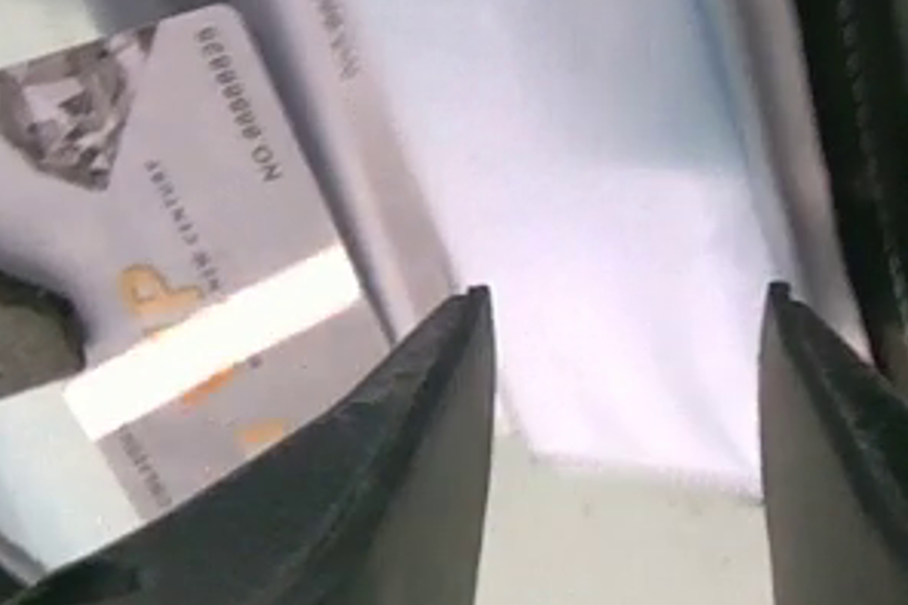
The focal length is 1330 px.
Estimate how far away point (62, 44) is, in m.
0.27
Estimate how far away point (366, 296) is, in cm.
21.1
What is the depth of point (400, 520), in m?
0.09
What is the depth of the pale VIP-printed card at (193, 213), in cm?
20.7
